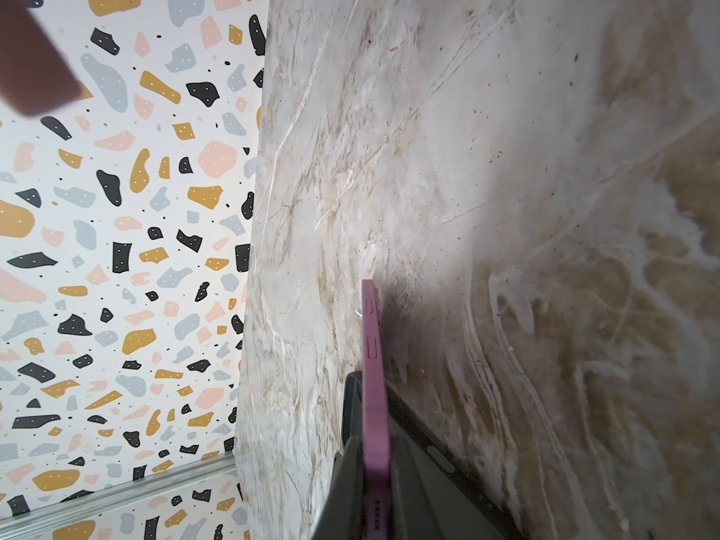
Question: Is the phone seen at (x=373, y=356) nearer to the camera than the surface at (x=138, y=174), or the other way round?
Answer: The phone seen at (x=373, y=356).

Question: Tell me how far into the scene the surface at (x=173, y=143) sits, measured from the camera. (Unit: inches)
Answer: ~20.0 in.

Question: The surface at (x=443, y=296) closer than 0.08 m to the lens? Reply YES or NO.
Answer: NO.

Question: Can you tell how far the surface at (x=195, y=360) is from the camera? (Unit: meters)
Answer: ~0.664 m.

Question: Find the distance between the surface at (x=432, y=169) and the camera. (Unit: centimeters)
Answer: ~17.7 cm.

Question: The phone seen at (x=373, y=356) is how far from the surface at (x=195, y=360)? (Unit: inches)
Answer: ~26.4 in.

